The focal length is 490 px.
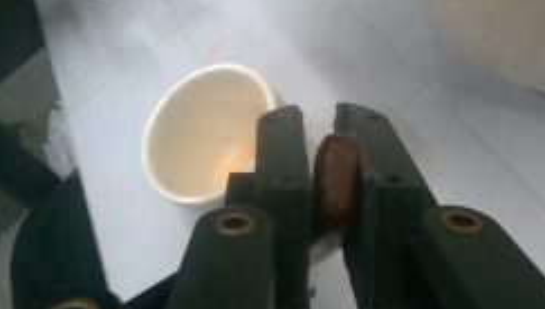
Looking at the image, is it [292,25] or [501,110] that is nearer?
[501,110]

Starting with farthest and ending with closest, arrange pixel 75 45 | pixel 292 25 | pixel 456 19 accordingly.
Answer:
pixel 75 45 > pixel 292 25 > pixel 456 19

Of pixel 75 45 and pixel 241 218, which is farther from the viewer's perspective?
pixel 75 45

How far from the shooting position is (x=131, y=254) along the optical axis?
0.914 feet

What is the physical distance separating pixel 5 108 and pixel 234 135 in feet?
4.36

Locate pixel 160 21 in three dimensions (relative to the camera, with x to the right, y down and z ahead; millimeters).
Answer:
(-82, -98, 351)

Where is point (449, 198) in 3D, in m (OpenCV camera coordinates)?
(0.078, 0.019, 0.215)

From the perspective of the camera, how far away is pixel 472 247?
2.58 inches

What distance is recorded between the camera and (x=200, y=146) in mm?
235

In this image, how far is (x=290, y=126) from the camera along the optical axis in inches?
4.17

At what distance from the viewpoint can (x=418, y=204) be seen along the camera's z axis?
8.0 cm

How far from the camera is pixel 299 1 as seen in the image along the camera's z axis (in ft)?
0.98

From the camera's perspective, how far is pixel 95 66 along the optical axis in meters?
0.36

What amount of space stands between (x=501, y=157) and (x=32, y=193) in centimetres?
53.4

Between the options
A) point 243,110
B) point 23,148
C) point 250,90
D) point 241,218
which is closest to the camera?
point 241,218

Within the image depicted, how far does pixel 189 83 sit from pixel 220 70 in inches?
0.66

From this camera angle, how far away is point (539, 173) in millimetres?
203

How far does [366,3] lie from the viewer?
0.909 feet

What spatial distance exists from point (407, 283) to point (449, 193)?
146mm

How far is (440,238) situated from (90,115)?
0.32 m

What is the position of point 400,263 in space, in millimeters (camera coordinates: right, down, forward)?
(21, 18, 81)

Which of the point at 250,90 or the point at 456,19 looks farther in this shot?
the point at 250,90

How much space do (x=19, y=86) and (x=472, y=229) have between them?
1.50 meters
